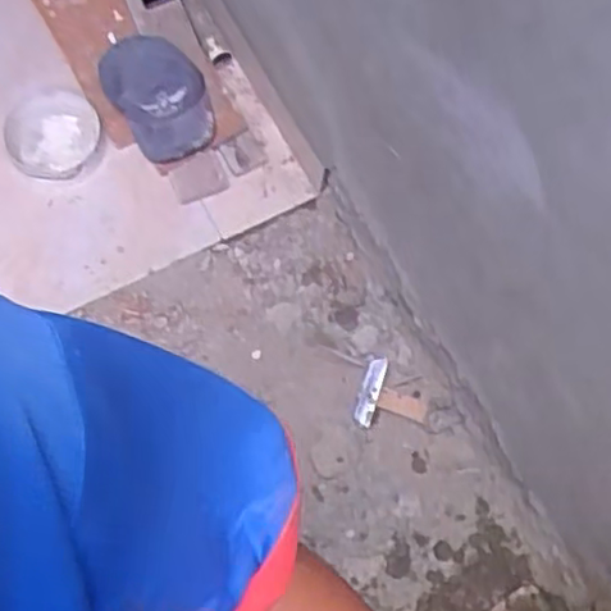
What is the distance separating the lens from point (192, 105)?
1.56 m

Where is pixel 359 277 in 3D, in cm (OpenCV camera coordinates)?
(9.6, -5.0, 153.7)

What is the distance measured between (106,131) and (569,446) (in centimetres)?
101.3

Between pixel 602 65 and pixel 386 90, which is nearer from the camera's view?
pixel 602 65

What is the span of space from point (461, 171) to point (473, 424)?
48.0cm

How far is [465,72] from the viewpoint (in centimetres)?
100.2

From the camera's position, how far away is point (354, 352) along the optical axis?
149.2cm

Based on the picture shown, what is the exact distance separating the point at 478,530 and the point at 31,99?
111.4cm

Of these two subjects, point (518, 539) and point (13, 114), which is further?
point (13, 114)

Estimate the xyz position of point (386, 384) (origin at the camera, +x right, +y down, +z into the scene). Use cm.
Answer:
(13.9, 13.6, 146.6)

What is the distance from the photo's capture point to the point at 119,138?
159.2cm

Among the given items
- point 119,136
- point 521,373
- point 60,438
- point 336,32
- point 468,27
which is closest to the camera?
point 60,438

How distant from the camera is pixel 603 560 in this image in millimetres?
1105

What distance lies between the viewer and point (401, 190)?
130.7 cm

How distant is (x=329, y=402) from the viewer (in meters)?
1.47

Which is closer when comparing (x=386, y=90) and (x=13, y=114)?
(x=386, y=90)

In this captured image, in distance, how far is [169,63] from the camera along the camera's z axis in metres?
1.58

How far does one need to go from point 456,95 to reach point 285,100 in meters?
0.63

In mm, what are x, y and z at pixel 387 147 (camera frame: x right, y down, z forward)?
(124, -237, 1303)

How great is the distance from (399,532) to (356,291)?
43.0cm

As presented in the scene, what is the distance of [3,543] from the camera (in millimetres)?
233

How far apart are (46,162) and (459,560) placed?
100.5cm

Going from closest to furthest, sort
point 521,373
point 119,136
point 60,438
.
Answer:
point 60,438
point 521,373
point 119,136
